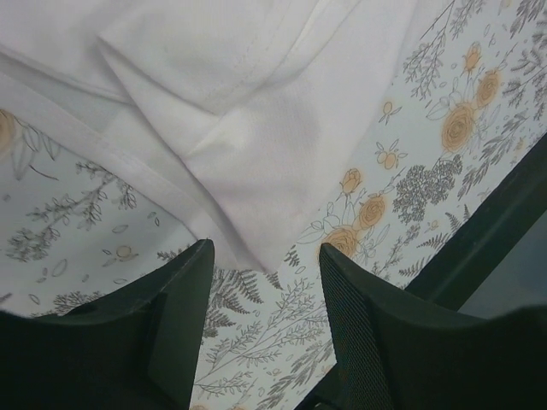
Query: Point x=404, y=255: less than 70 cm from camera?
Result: yes
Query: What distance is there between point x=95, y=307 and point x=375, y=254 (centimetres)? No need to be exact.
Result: ~26 cm
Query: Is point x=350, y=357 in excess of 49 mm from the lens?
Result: yes
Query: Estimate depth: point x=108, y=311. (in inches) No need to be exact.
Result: ~3 in
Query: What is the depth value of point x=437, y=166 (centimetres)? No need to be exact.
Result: ~29 cm
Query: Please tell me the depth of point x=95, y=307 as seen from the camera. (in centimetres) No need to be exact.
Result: ~8 cm
